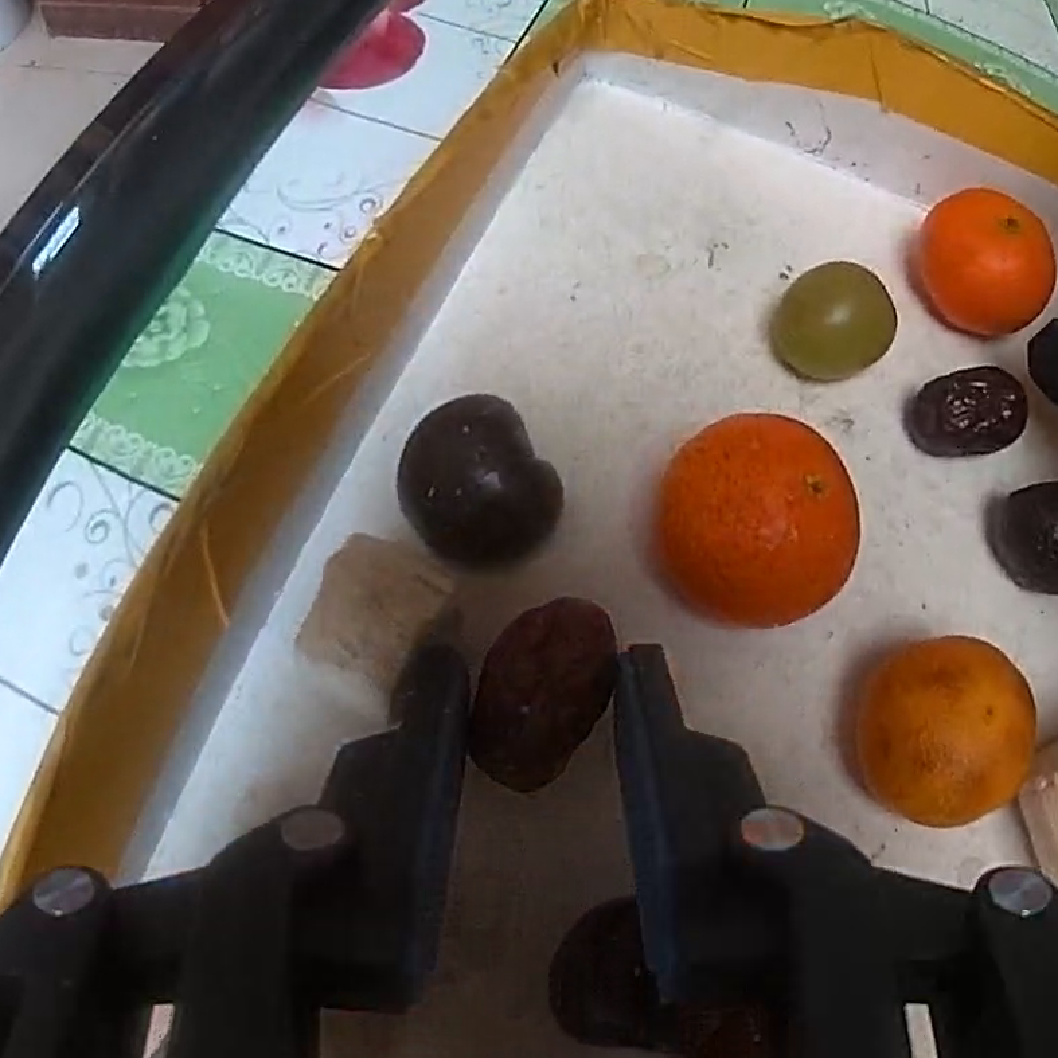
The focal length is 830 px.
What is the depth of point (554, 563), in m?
0.142
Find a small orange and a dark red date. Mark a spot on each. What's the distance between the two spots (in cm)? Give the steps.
Small orange: pixel (987, 260), depth: about 15.7 cm
Dark red date: pixel (537, 710), depth: about 11.3 cm
Offset across the image: about 12.6 cm
Depth offset = 15.7 - 11.3 = 4.4 cm
Total distance = sqrt(offset across the image^2 + depth offset^2) = sqrt(12.6^2 + 4.4^2) = 13.3 cm
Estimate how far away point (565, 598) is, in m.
0.126
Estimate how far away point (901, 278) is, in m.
0.181
